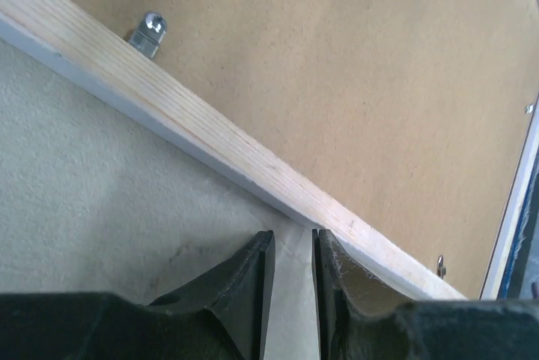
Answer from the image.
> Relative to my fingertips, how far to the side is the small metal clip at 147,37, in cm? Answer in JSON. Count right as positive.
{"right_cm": -4.5}
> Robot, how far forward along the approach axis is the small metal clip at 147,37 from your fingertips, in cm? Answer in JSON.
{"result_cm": 2.2}
